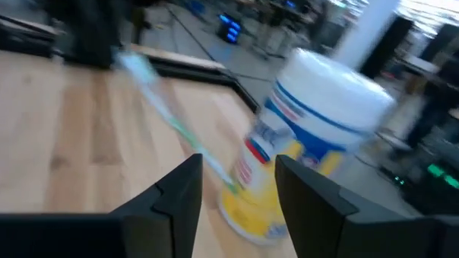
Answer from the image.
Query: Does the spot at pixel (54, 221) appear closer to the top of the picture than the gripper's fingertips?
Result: no
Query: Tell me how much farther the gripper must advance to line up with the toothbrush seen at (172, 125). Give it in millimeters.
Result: 315 millimeters
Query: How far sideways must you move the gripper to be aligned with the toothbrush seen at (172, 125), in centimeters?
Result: left by 9 centimeters
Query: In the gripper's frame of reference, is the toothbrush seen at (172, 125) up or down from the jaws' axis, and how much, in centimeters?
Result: down by 11 centimeters
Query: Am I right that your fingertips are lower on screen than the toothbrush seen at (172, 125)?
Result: yes
